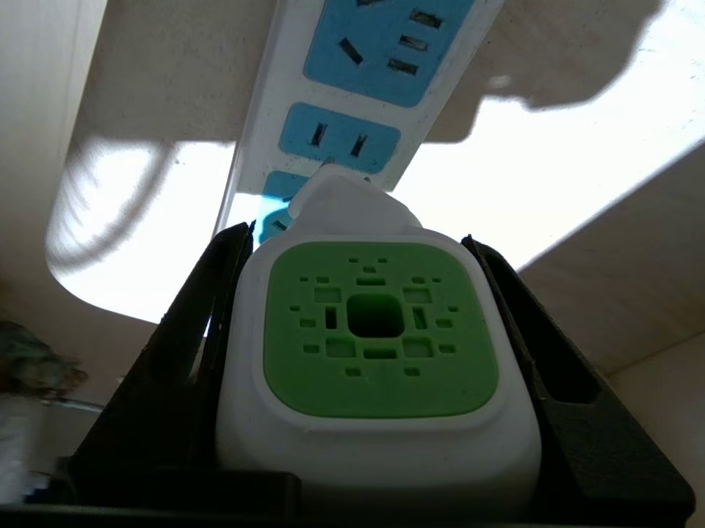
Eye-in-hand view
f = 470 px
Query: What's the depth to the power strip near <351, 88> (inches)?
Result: Close to 5.8 inches.
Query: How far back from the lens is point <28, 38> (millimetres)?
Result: Around 864 millimetres.
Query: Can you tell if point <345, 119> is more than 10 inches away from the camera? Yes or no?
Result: no
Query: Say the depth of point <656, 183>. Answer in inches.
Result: Estimated at 8.4 inches.
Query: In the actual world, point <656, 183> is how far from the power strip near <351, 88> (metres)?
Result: It comes to 0.150 metres.
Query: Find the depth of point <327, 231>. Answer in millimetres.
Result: Point <327, 231> sits about 101 millimetres away.
